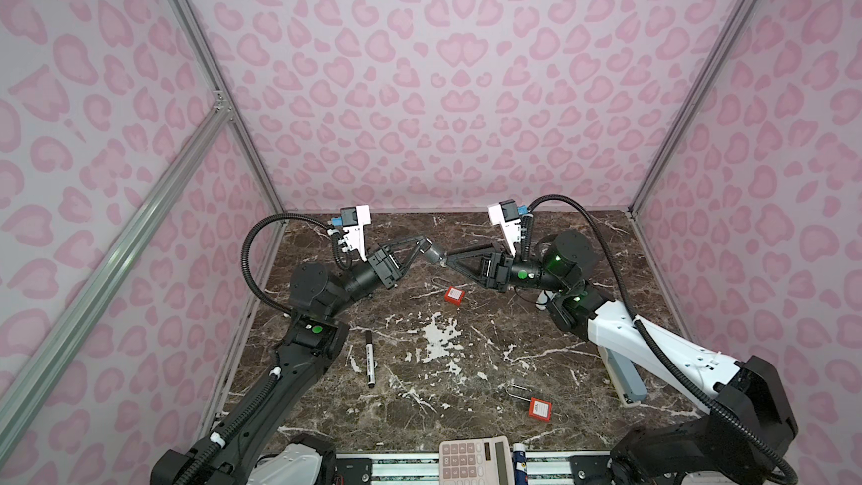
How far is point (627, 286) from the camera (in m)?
1.042
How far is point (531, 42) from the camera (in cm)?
87.7
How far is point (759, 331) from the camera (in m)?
0.815
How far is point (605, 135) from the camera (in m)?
1.061
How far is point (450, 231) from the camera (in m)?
1.179
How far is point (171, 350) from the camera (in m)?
0.793
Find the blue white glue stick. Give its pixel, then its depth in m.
(521, 479), 0.725 m
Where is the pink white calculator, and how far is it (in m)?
(473, 474), 0.737 m
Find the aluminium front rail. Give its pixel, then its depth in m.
(402, 479), 0.758 m
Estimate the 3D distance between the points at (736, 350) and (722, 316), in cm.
8.4
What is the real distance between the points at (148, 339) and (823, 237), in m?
1.274
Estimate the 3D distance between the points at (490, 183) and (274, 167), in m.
0.670
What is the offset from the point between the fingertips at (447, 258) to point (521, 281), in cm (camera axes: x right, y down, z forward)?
12.2, 3.8, -1.9
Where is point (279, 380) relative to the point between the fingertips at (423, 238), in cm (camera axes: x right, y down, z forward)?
-18.6, 19.2, -14.6
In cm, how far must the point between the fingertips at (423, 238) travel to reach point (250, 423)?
35.9
